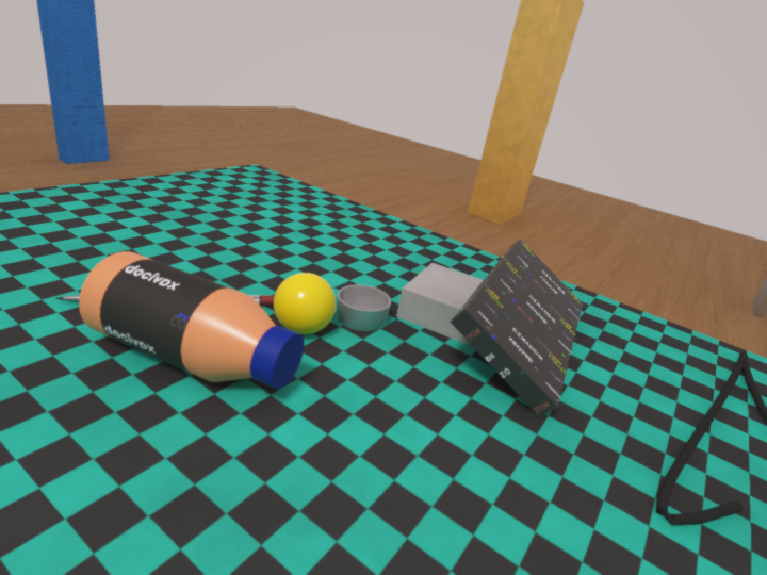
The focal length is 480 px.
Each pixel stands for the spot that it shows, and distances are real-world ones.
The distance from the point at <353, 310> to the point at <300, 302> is 4 cm.
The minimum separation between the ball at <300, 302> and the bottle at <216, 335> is 2 cm.
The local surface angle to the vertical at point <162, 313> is 37°.
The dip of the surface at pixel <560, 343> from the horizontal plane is 31°.
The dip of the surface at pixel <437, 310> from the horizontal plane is 90°.
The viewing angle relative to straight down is 64°.
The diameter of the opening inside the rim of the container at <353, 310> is 4 cm.
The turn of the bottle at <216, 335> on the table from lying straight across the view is 23°.
